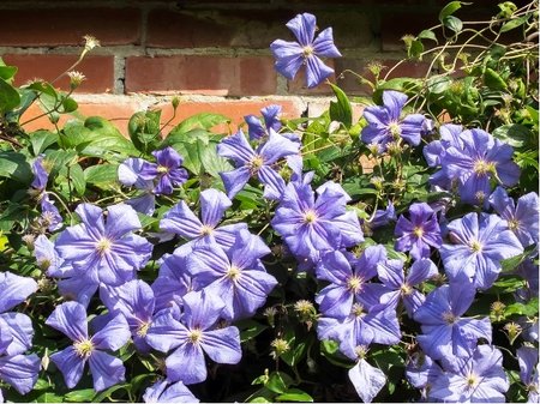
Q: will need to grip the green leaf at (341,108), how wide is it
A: about 0.03 metres
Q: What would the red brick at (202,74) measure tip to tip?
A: about 0.22 metres
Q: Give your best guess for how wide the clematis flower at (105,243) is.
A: about 0.11 metres
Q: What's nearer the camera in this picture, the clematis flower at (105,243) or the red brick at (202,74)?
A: the clematis flower
